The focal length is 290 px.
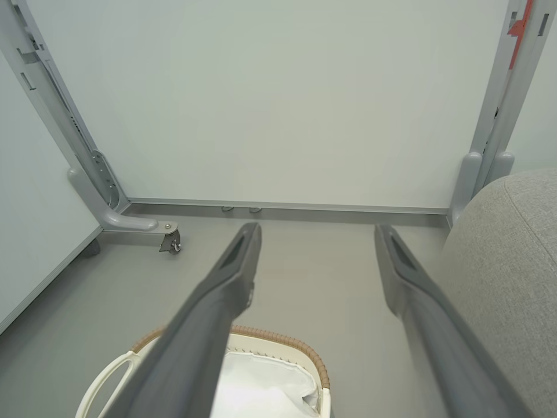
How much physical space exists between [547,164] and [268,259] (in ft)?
2.31

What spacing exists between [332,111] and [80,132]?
0.70 meters

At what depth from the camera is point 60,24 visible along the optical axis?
2.254ft

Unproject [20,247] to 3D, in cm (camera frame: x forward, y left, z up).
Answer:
(64.7, 55.7, -8.2)

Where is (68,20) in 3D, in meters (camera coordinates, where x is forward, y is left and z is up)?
(0.675, 0.459, 0.414)

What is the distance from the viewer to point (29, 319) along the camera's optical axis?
2.374 ft

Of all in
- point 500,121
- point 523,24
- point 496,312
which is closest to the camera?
point 496,312

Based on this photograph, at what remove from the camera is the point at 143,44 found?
26.39 inches

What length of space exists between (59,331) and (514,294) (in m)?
0.89

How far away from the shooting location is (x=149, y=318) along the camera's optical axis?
2.216 ft

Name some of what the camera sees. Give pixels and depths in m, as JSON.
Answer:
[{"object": "seat", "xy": [546, 279], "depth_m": 0.234}]

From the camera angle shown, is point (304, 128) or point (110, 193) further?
point (110, 193)

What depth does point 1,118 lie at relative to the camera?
0.62 m

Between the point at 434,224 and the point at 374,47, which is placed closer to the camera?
the point at 374,47

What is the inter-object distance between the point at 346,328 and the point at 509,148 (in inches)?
21.16

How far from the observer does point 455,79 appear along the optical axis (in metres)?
0.54

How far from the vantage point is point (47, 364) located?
61.3 cm

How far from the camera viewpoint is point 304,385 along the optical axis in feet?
1.31
